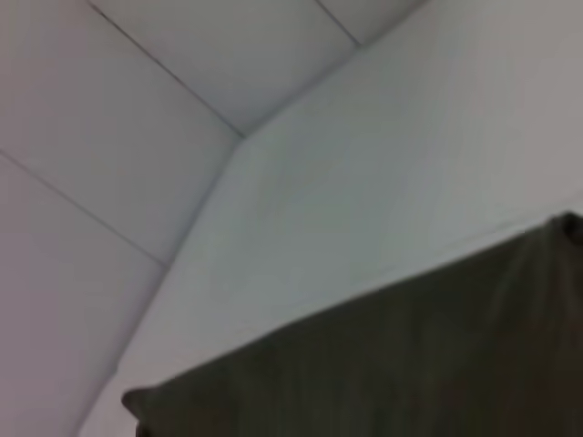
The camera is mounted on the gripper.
For my depth test, please say which of the shirt near x=410, y=356 and the spot at pixel x=173, y=232 is the farther object.
the spot at pixel x=173, y=232

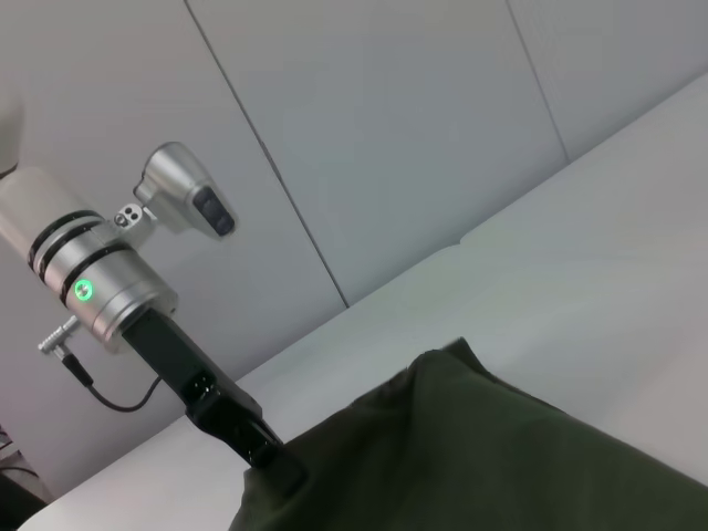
For my depth test, please say which of the spot at pixel x=366, y=439 and the grey panelled wall near x=388, y=133 is the farther object.
the grey panelled wall near x=388, y=133

